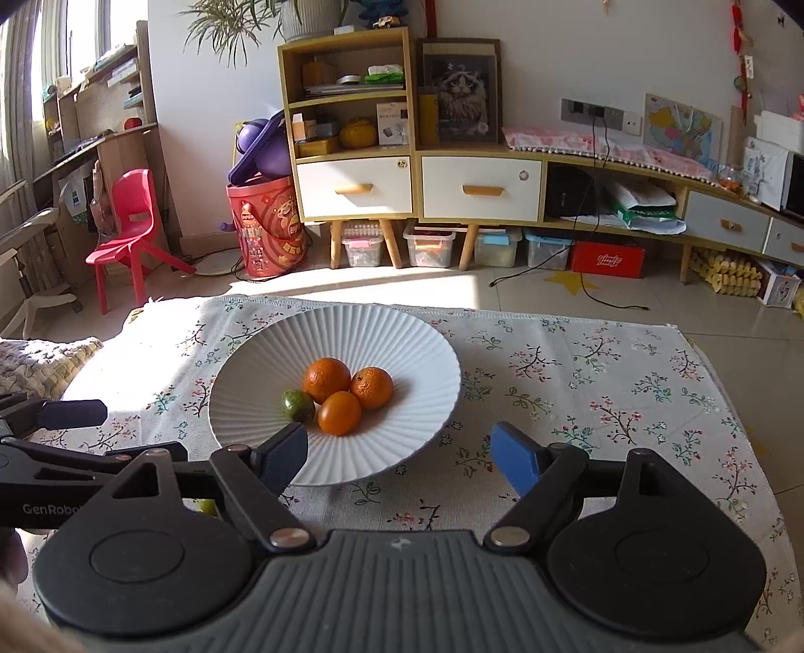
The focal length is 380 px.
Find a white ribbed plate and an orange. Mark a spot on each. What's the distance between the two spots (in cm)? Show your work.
White ribbed plate: at (356, 334), depth ≈ 36.6 cm
Orange: at (372, 384), depth ≈ 29.8 cm
Gap across the image ≈ 4.6 cm
Depth gap = 36.6 − 29.8 = 6.8 cm
Straight-line distance = √(gap across the image² + depth gap²) = √(4.6² + 6.8²) = 8.2 cm
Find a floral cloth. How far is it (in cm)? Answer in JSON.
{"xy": [607, 389], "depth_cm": 32.6}
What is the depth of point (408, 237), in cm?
121.4
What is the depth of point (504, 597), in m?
0.04
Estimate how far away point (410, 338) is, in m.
0.35
